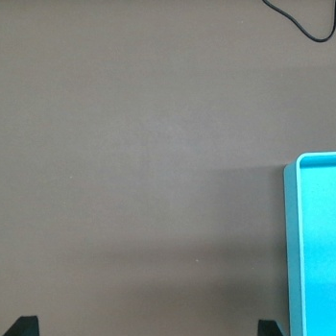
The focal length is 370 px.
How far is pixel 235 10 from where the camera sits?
1.949 feet

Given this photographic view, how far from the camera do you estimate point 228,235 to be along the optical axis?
0.577 metres

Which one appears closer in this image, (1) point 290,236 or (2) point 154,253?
(1) point 290,236

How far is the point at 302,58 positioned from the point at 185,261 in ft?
1.203

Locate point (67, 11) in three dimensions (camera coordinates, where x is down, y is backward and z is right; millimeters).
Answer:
(-246, -607, -159)

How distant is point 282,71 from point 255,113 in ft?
0.252

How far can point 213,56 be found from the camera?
592mm

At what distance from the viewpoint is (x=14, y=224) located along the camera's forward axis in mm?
595

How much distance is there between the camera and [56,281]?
58.7 centimetres

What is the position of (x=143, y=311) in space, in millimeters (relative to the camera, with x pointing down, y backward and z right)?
(228, -577, -39)

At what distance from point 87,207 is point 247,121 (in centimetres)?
28.5

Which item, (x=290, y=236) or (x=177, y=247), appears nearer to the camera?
(x=290, y=236)

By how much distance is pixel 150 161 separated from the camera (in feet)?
1.932

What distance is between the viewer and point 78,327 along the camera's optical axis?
581 millimetres

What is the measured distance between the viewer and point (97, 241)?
1.924 feet

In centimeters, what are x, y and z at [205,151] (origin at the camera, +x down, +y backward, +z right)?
(-2.6, -58.6, 5.8)

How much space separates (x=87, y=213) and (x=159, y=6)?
1.137 feet

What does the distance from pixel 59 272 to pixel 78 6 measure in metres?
0.424

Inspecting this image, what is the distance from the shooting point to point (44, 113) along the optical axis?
1.973 feet

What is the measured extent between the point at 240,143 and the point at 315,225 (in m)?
0.173

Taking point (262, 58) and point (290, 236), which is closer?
point (290, 236)
